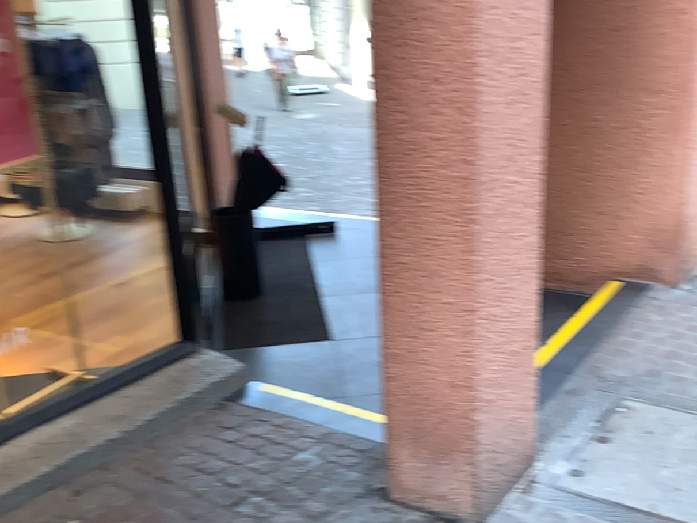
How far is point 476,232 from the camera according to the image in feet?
7.69

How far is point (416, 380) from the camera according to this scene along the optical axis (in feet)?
8.60

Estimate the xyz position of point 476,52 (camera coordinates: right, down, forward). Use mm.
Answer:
(303, -494, 2196)

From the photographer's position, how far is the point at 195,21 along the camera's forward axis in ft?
10.9

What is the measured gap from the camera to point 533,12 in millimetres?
2176

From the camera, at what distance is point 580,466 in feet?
9.91

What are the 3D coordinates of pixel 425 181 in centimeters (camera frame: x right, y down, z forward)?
(20, -21, 242)

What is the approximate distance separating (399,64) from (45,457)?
5.34 feet

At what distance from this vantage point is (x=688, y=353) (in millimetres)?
3903

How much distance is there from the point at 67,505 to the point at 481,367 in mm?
1318

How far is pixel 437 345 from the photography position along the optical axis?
253cm

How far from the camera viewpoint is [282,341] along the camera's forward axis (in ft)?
15.3

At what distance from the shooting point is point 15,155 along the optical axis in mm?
3110

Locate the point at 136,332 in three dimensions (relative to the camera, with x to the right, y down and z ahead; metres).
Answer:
(-1.14, 0.38, 4.87)

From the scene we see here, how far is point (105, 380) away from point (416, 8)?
74.9 inches

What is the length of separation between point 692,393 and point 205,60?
2237 mm
